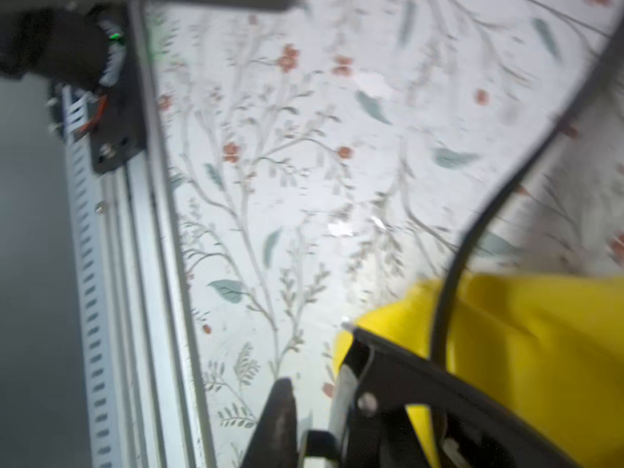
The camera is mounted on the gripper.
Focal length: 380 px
the spot at (314, 97) z distance from camera (millimeters) = 252
the spot at (35, 375)/the spot at (216, 194) closer to camera = spot at (216, 194)
proximity winner the spot at (178, 340) vs the spot at (310, 77) = spot at (310, 77)
